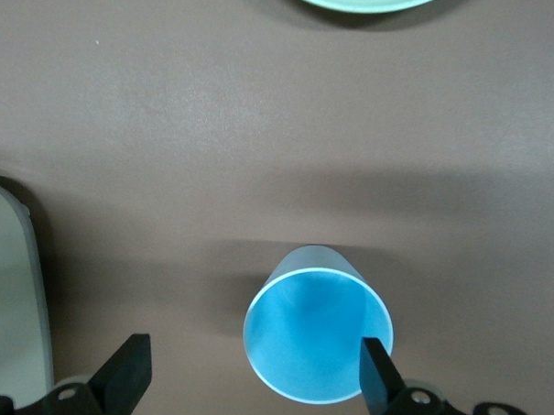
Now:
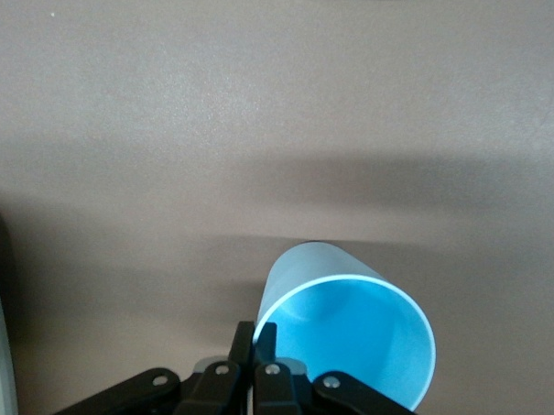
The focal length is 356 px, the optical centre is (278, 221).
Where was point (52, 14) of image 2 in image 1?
[97, 42]
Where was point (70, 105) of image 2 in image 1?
[108, 117]
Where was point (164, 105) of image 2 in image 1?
[188, 117]
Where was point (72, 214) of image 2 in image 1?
[107, 210]
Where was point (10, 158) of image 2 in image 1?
[55, 161]
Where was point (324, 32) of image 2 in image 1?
[323, 58]
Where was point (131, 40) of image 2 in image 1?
[162, 63]
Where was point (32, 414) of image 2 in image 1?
hidden
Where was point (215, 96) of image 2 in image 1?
[232, 110]
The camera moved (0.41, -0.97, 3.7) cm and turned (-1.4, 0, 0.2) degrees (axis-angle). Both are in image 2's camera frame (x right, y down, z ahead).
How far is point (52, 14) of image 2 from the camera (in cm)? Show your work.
In image 1: (97, 42)
Lens distortion: small
With the camera's turn undone = (97, 42) rotated by (1.4, 0, -0.2) degrees = (94, 32)
Disparity in x = 94 - 52 = 42 px
Pixels from centre = 94 - 278 = -184 px
Depth = (focal length * move right - pixels from centre * move ahead) / disparity = (356 * 0.41 - (-184) * 3.7) / 42 = (145.96 - (-680.8)) / 42 = 826.76 / 42 = 19.7 cm
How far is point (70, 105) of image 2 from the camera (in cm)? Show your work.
In image 1: (108, 117)
Lens distortion: small
With the camera's turn undone = (108, 117) rotated by (1.4, 0, -0.2) degrees = (106, 108)
Disparity in x = 106 - 70 = 36 px
Pixels from centre = 106 - 278 = -172 px
Depth = (focal length * move right - pixels from centre * move ahead) / disparity = (356 * 0.41 - (-172) * 3.7) / 36 = (145.96 - (-636.4)) / 36 = 782.36 / 36 = 21.7 cm
